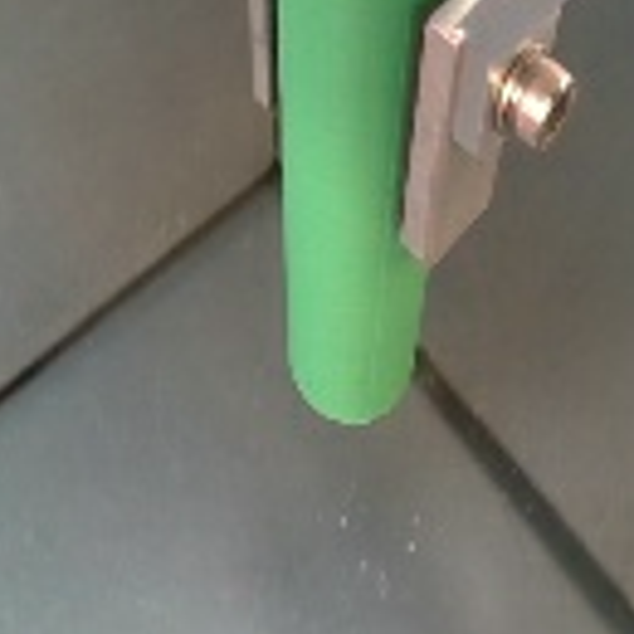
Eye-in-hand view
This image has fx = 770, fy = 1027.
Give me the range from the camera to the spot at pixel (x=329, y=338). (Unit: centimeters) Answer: 17.5 cm
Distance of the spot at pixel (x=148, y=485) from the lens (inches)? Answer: 11.1 in
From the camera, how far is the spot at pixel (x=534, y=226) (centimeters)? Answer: 26.3 cm
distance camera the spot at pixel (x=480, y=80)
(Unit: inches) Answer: 4.6 in
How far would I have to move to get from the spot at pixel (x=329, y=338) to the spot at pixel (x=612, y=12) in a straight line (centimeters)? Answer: 14.4 cm
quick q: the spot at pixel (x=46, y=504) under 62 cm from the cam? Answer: yes
